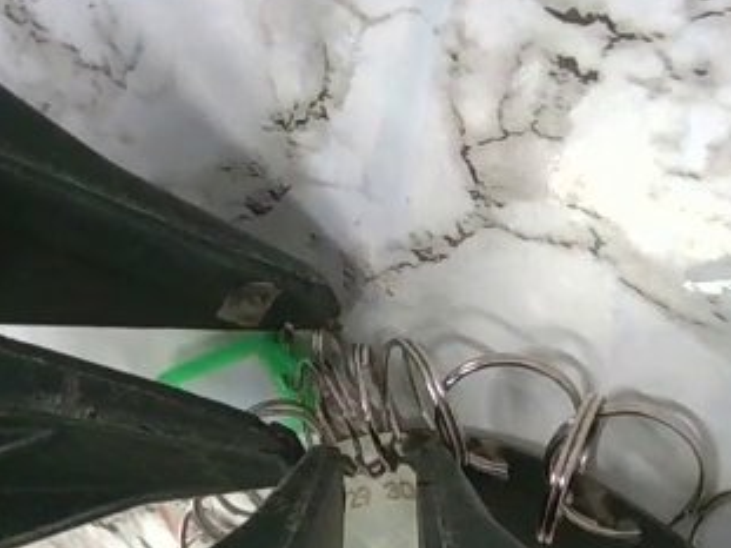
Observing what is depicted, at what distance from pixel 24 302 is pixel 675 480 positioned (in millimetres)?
118

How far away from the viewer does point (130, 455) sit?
137mm

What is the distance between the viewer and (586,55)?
0.126 metres

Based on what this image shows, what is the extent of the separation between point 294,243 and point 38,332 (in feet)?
0.309

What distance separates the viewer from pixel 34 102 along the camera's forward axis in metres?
0.223

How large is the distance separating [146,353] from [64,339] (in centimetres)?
2.9

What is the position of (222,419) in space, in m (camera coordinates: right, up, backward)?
(-0.021, -0.022, -0.137)

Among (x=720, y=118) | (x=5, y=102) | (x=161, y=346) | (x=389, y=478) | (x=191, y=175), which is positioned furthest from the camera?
(x=161, y=346)

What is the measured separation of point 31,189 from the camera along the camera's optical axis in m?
0.141

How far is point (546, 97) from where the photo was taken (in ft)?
0.430

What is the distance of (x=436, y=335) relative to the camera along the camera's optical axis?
0.507ft

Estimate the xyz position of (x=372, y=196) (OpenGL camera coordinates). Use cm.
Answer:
(0.1, 1.3, -15.7)

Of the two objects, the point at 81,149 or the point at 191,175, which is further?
the point at 191,175

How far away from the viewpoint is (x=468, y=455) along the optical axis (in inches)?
5.94

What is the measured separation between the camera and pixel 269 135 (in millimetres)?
172

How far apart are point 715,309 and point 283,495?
0.204 ft

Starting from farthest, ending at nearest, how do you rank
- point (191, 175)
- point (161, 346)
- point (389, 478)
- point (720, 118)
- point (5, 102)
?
1. point (161, 346)
2. point (191, 175)
3. point (389, 478)
4. point (5, 102)
5. point (720, 118)

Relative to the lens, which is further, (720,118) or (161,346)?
(161,346)

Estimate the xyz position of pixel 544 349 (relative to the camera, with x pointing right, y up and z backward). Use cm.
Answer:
(2.7, -1.2, -14.0)

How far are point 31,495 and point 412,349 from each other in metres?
0.068

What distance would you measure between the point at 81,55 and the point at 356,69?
0.264 ft

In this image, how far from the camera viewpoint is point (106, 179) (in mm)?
145
